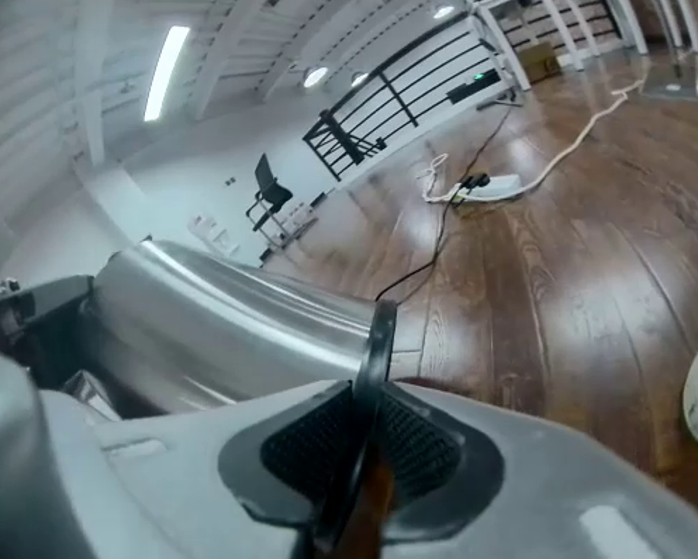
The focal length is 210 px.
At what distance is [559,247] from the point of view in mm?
233

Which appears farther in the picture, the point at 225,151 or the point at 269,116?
the point at 269,116

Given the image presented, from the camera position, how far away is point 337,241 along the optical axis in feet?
3.50

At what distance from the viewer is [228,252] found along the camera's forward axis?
2.75 meters

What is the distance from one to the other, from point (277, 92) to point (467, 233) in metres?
6.29

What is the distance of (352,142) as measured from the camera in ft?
11.43

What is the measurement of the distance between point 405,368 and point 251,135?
16.016 feet

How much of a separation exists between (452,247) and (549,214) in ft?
0.67

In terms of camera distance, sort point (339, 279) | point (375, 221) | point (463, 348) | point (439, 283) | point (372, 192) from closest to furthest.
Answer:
point (463, 348), point (439, 283), point (339, 279), point (375, 221), point (372, 192)

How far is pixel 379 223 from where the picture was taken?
2.726 ft

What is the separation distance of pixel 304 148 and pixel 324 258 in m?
4.72

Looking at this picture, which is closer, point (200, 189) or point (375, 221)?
point (375, 221)

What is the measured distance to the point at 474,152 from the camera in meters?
0.71

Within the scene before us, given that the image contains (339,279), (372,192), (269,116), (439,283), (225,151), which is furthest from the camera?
(269,116)

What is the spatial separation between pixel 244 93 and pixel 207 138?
5.559ft

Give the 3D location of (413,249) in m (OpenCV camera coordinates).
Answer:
(0.163, -0.076, 0.520)

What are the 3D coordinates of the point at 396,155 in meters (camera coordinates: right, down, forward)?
(0.499, -1.361, 2.078)

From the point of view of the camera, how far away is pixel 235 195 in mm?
3220

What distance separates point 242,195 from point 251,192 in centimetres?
18.0

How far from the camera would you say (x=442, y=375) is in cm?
25.3

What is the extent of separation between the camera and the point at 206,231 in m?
2.58

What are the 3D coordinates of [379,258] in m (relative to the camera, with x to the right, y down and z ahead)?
(0.089, -0.062, 0.614)
